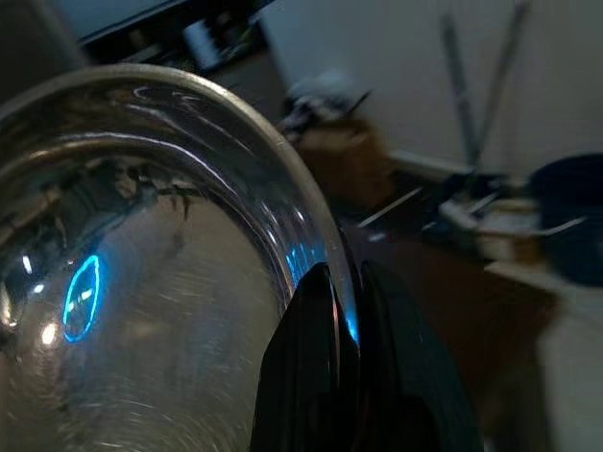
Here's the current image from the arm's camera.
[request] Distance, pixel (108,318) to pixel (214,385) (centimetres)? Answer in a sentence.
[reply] A string stretched from pixel (108,318) to pixel (214,385) would measure 5.1 centimetres.
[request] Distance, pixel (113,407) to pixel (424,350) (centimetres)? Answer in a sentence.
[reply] A string stretched from pixel (113,407) to pixel (424,350) would measure 11.0 centimetres.
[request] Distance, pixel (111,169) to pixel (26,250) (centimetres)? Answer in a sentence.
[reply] A string stretched from pixel (111,169) to pixel (26,250) would measure 4.6 centimetres.
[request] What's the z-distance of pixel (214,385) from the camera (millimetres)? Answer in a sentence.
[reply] From where the picture was taken, pixel (214,385) is about 120 millimetres away.
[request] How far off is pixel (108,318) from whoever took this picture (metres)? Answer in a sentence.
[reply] The range from the camera to pixel (108,318) is 0.142 metres.
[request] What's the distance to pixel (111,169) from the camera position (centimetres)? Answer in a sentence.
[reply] From where the picture was taken, pixel (111,169) is about 14.8 centimetres away.
